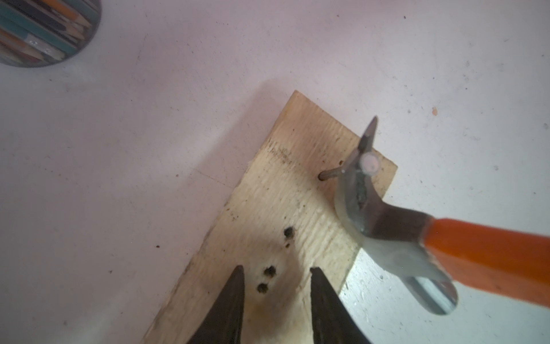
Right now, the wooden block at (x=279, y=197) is 0.037 meters from the gripper tips.
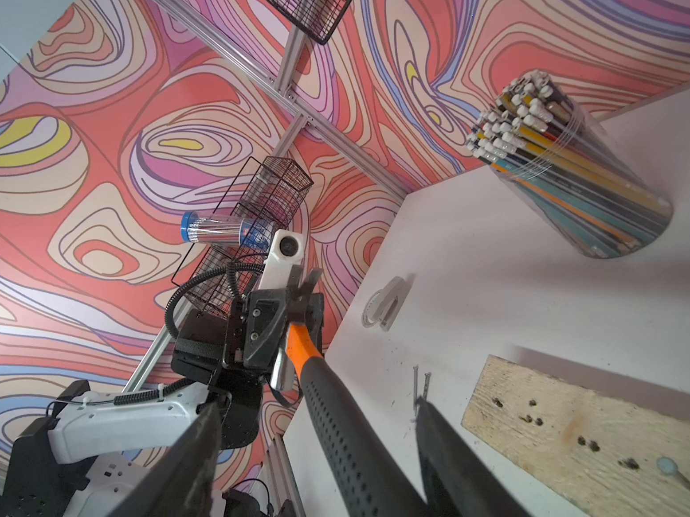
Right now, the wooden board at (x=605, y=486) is 0.247 meters from the gripper tips.
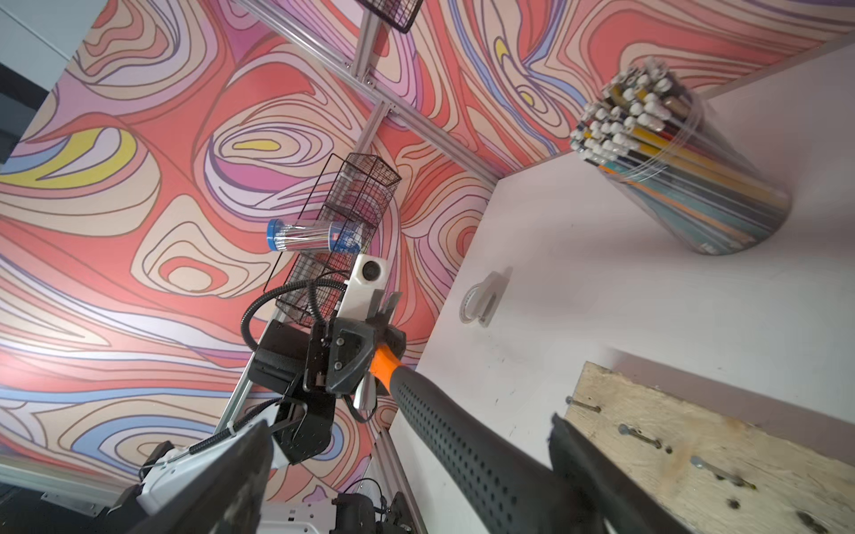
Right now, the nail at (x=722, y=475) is 0.262 meters from the gripper tips.
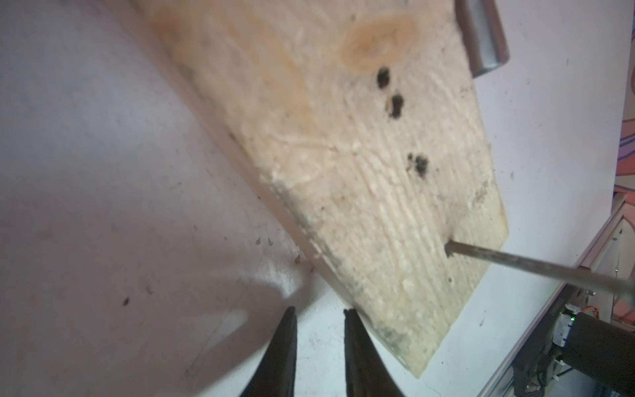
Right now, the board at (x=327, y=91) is 0.084 meters from the gripper tips.
